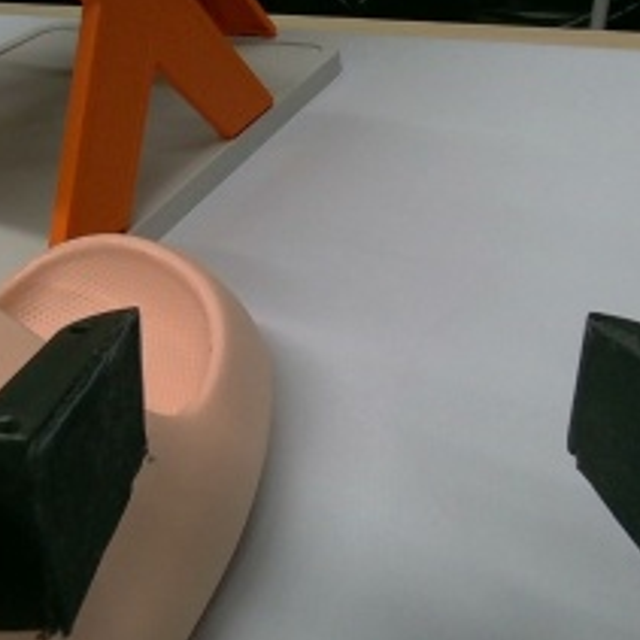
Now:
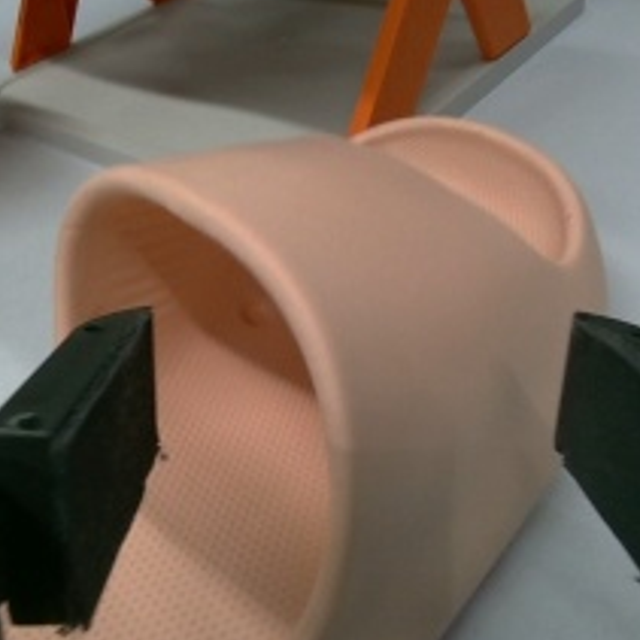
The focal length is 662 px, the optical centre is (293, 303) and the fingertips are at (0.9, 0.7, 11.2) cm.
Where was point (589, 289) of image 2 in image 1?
[227, 428]
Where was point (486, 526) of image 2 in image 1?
out of view
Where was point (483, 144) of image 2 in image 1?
[152, 263]
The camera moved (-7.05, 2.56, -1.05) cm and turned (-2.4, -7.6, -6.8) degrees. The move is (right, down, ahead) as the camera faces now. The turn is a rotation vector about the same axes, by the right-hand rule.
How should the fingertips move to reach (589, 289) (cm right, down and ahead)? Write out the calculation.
In image 1: (227, 428)
Lens distortion: small
With the camera's turn undone = (227, 428) rotated by (2.4, 7.6, 6.8) degrees = (302, 395)
Shift in x = 302 - 589 = -287 px
Pixels from centre = 302 - 293 = 9 px
Depth = (focal length * move right - pixels from centre * move ahead) / shift = (662 * (-7.05) - 9 * (-1.05)) / (-287) = (-4667.1 - (-9.45)) / (-287) = -4657.65 / (-287) = 16.2 cm
Right of the camera = (x - centre x) * depth / focal length = (589 - 293) * 16.2 / 662 = 7.2 cm
Down from the camera = (y - centre y) * depth / focal length = (289 - 303) * 16.2 / 662 = -0.3 cm
From the fingertips = (right, down, depth) - fingertips = (7.2, -0.3, 16.2) - (0.9, 0.7, 11.2) = (6.3, -1.0, 5.0) cm
Between the fingers? no
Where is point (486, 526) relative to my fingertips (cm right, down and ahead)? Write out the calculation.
In image 1: out of view, so can't triangulate
Depth by eye ≈ 12.3 cm
Right of the camera = (x - centre x) * depth / focal length = (486 - 293) * 12.3 / 662 = 3.6 cm
Down from the camera = (y - centre y) * depth / focal length = (526 - 303) * 12.3 / 662 = 4.1 cm
From the fingertips = (right, down, depth) - fingertips = (3.6, 4.1, 12.3) - (0.9, 0.7, 11.2) = (2.7, 3.4, 1.1) cm
Between the fingers? no
